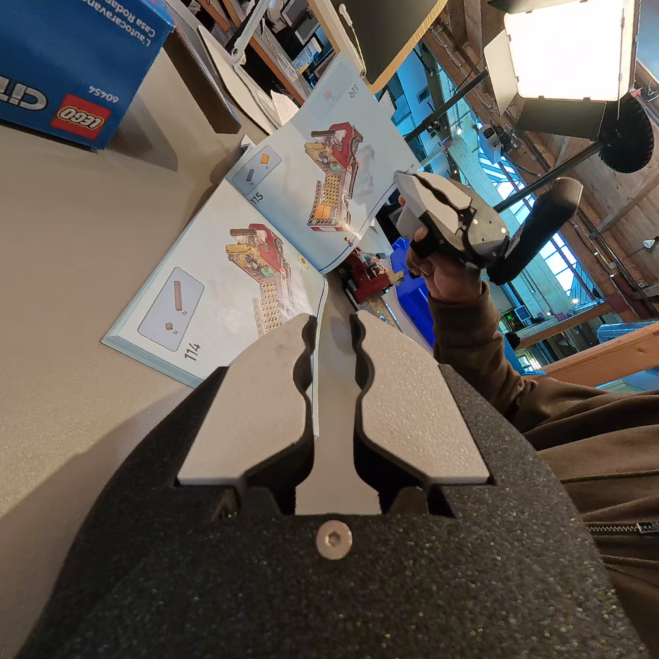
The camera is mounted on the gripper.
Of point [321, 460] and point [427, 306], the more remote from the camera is point [427, 306].
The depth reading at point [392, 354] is 9.9 cm.
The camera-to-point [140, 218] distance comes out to 17.3 cm.
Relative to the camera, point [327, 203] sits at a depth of 30.7 cm.
